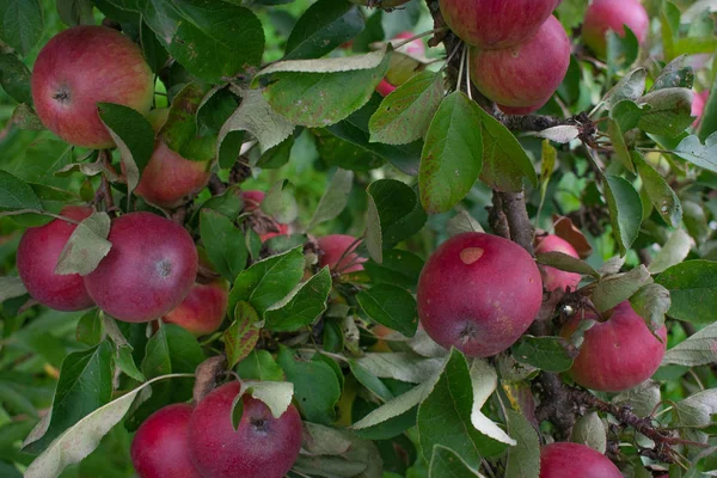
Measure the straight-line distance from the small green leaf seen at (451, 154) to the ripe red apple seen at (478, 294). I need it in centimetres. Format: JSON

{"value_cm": 8.5}

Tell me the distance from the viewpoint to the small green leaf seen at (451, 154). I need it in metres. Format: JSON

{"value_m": 0.649}

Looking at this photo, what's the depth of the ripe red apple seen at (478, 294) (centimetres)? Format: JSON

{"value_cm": 67.2}

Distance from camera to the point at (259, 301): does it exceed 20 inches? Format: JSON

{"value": true}

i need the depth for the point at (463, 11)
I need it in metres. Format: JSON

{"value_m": 0.639}

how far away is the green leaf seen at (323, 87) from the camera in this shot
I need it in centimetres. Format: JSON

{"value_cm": 65.2}

